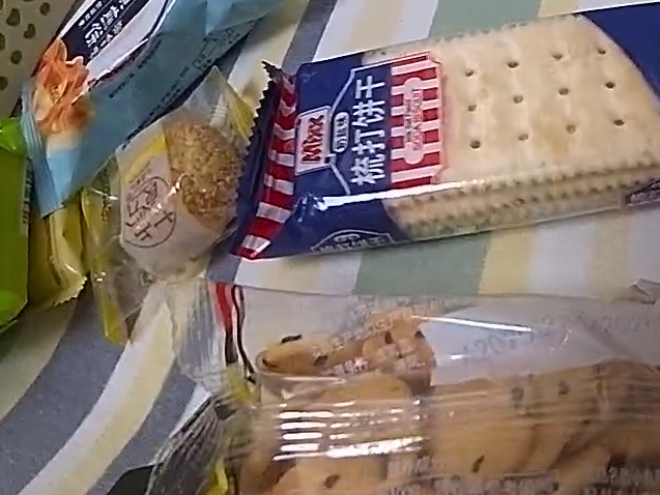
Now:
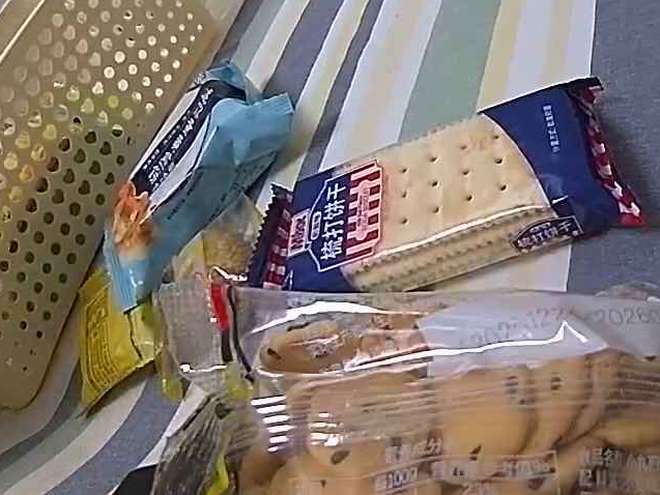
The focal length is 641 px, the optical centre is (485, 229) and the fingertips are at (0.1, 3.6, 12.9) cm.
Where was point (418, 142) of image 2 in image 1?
[489, 38]
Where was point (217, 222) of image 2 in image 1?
[184, 108]
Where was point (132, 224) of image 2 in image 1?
[60, 98]
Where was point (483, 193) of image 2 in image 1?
[591, 124]
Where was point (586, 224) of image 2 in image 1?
out of view
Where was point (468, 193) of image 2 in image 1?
[570, 121]
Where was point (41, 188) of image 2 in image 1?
out of view
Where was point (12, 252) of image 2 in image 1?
out of view
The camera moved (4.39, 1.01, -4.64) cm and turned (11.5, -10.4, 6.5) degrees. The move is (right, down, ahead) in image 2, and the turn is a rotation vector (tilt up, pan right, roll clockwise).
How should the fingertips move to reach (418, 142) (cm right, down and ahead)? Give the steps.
Same point in image 1: (489, 38)
Lens distortion: small
Without the rotation = (489, 38) rotated by (-11.5, 10.4, -6.5) degrees = (590, 164)
Disparity in x = 590 − 418 = 172 px
Pixels from centre = 590 − 485 = 105 px
Depth = (focal length × move right − pixels from centre × move ahead) / disparity = (641 × 4.39 − 105 × (-4.64)) / 172 = (2813.99 − (-487.2)) / 172 = 3301.19 / 172 = 19.2 cm
Right of the camera = (x − centre x) × depth / focal length = (418 − 485) × 19.2 / 641 = -2.0 cm
Down from the camera = (y − centre y) × depth / focal length = (142 − 229) × 19.2 / 641 = -2.6 cm
Offset = (right, down, depth) − fingertips = (-2.0, -2.6, 19.2) − (0.1, 3.6, 12.9) = (-2.1, -6.2, 6.3) cm
Between the fingers? no
